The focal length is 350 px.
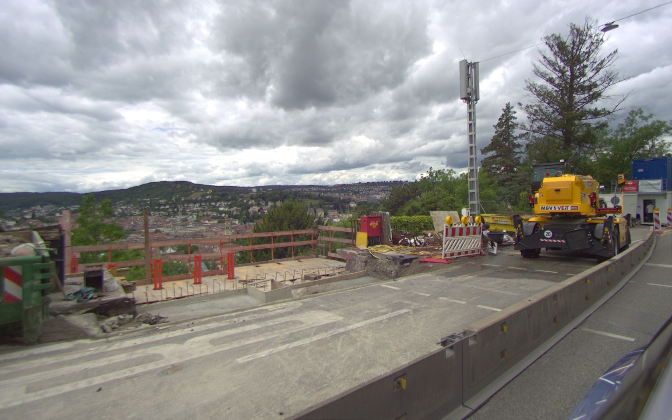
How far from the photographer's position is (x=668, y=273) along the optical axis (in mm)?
7875

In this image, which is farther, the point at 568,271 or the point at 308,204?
the point at 308,204

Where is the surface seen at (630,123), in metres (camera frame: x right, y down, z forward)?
(29.65, -7.90, 34.46)

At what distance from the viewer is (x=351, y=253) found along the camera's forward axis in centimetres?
1151

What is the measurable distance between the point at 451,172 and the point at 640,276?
152 feet

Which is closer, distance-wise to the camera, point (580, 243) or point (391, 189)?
point (580, 243)

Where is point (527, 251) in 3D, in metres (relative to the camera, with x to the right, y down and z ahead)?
(6.09, 1.36, 10.76)

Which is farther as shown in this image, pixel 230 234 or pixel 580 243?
pixel 230 234

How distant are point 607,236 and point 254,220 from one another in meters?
16.9

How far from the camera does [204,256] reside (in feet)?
35.3

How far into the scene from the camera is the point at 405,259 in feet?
33.7

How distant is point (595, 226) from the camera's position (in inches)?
376

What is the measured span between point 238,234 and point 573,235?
10532 mm

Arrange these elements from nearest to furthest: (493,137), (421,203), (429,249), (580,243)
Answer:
(580,243) < (429,249) < (421,203) < (493,137)

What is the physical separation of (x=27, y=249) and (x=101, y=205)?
1738 centimetres

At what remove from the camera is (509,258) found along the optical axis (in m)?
10.2

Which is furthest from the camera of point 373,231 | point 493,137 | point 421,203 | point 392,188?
point 392,188

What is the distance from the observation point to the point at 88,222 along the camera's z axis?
19.3 m

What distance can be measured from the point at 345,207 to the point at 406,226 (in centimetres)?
330

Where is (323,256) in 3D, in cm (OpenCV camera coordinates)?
(-36, 203, 1469)

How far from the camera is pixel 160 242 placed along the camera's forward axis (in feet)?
32.9

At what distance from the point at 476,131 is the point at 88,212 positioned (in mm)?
21836

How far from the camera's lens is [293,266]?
1246 cm
